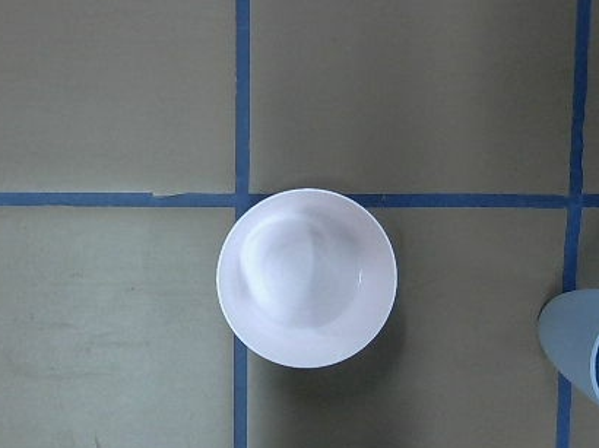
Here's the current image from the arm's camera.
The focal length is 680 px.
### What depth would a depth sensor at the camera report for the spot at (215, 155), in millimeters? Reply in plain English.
I'd estimate 482 mm.

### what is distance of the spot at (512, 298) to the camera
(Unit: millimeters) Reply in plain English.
503 mm from the camera.

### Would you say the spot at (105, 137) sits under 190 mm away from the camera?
no

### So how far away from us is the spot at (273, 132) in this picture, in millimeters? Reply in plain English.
484 mm or so.

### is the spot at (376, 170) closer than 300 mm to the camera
no

